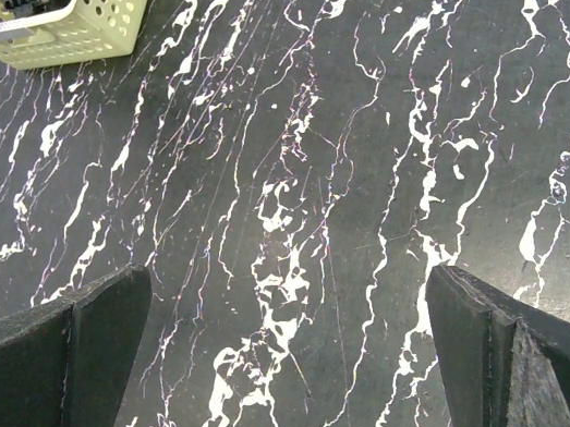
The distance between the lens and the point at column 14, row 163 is 55.1 centimetres.
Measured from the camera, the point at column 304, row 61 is 40.0 centimetres away.
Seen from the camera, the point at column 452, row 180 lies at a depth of 31.2 centimetres.
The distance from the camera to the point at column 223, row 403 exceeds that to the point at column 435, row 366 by 6.0 centimetres.
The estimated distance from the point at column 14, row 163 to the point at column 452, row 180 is 48.3 centimetres.
